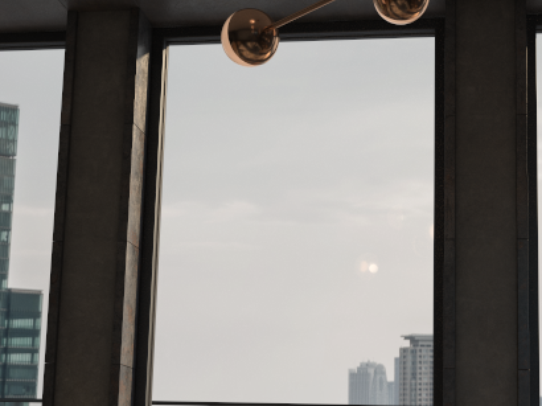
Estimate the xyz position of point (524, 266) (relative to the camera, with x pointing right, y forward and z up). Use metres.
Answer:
(1.16, 5.32, -0.29)

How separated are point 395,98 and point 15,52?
208 centimetres

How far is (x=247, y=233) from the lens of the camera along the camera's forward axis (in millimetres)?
5899

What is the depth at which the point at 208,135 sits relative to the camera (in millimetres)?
6060

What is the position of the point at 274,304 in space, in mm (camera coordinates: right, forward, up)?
(17, 5790, -508)

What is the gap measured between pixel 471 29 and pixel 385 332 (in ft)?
4.98

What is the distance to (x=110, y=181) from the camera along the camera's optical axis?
5.80 meters

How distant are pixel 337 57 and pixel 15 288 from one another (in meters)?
2.05

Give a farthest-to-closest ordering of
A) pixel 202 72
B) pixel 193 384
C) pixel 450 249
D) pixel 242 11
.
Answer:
pixel 202 72
pixel 193 384
pixel 450 249
pixel 242 11

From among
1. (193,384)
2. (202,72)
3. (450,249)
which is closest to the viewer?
(450,249)

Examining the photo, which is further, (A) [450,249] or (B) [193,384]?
(B) [193,384]

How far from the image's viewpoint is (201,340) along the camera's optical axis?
19.1 feet

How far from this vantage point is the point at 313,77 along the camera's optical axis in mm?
6032

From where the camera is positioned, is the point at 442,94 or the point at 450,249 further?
the point at 442,94

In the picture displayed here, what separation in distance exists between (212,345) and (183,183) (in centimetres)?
86

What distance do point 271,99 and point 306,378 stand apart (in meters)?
1.45

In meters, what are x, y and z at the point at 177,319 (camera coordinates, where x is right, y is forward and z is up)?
(-0.47, 5.86, -0.59)

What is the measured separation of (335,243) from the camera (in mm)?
5808

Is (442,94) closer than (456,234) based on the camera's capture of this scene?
No

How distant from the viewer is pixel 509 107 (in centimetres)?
554

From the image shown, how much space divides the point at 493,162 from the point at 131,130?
1775 mm

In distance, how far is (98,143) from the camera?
231 inches

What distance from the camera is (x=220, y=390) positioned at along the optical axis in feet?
18.8
